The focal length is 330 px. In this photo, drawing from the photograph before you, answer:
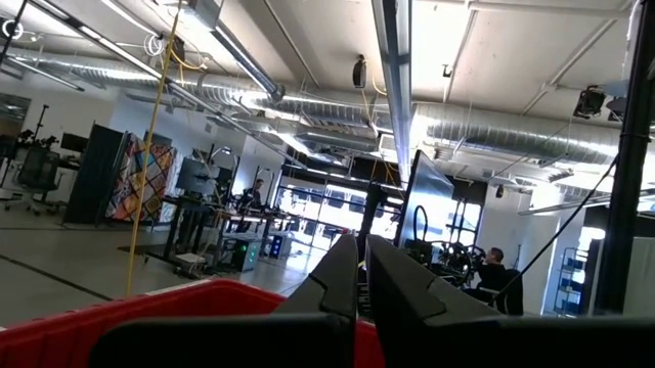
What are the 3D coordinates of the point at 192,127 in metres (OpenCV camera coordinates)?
(-2.185, -0.955, 5.253)

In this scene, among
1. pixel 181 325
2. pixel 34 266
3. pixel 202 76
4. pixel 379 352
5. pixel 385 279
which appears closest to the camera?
pixel 181 325

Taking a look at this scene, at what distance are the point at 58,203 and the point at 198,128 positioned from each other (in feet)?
7.965

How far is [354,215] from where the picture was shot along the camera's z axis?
4998mm

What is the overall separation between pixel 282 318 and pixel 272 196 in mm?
5207

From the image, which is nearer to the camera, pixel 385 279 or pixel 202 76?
pixel 385 279

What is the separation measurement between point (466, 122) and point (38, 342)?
389.3 centimetres

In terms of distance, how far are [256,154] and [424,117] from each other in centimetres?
271.6

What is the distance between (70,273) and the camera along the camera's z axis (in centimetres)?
309.5

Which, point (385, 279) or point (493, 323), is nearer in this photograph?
point (493, 323)

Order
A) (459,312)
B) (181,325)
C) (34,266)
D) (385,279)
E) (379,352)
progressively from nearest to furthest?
(181,325)
(459,312)
(385,279)
(379,352)
(34,266)

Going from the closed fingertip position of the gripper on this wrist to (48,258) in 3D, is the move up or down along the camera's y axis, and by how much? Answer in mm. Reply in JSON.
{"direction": "down", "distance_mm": 704}

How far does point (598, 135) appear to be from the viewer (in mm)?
3370

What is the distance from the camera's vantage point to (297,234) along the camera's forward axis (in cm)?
503.9

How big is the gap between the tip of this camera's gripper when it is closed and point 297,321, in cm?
7.5

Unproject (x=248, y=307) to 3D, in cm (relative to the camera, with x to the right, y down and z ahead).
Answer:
(-14.8, 21.7, 59.7)

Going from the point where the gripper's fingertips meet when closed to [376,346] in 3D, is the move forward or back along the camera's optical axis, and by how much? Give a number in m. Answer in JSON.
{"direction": "forward", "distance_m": 0.430}

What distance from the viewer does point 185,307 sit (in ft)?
1.648

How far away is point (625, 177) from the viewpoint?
66.4cm

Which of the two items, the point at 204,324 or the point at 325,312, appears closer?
the point at 204,324

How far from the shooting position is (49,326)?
1.031 feet

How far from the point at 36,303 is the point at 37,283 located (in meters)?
0.396

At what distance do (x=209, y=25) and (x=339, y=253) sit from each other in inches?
133.54

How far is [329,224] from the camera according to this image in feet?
16.415

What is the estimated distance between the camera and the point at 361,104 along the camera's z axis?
3.951 meters

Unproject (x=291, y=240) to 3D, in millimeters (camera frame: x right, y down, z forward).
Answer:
(-595, 814, 5051)

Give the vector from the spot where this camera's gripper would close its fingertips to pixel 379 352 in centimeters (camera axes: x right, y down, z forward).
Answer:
(6.9, 25.0, 42.7)
